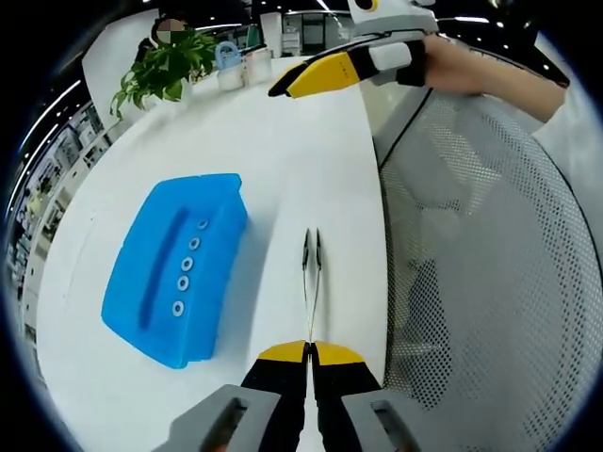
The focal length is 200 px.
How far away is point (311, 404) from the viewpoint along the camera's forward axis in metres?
0.12

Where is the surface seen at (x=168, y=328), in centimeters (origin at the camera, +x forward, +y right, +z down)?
(14.2, -14.1, 8.1)

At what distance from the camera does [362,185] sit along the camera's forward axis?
0.23m

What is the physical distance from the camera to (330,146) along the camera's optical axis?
272mm

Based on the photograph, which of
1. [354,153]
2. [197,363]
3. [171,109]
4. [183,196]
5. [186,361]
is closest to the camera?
[186,361]

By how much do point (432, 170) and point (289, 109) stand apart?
1.058 ft

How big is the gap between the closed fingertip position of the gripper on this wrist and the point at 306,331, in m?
0.04

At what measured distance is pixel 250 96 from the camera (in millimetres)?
431

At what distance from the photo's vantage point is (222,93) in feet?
1.62

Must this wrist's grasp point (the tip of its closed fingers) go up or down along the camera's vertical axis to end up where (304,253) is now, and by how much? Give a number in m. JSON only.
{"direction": "up", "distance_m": 0.050}

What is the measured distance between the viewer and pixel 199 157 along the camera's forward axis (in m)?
0.28

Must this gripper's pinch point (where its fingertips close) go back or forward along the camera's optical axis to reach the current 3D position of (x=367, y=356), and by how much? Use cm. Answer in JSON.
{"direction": "forward", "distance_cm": 2.2}

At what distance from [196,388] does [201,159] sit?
325 millimetres

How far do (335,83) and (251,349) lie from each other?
0.22 m

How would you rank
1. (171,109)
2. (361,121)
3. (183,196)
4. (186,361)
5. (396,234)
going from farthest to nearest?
(171,109) → (361,121) → (396,234) → (183,196) → (186,361)

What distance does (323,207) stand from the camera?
21.2 centimetres

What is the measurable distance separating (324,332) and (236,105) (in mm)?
540

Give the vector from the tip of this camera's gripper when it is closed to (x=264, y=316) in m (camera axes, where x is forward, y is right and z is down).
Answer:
(0.041, -0.045, 0.002)

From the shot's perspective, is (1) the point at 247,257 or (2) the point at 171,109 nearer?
(1) the point at 247,257

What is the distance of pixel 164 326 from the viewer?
143 millimetres

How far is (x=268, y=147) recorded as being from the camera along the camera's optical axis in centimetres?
27.6

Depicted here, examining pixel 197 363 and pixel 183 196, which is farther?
pixel 183 196

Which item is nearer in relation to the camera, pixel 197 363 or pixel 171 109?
pixel 197 363

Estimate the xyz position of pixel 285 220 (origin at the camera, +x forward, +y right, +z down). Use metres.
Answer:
(0.204, -0.030, -0.025)

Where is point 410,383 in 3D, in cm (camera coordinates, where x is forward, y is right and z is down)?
(12.0, 8.0, 11.5)

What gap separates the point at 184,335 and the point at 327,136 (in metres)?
0.32

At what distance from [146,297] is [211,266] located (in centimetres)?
11.2
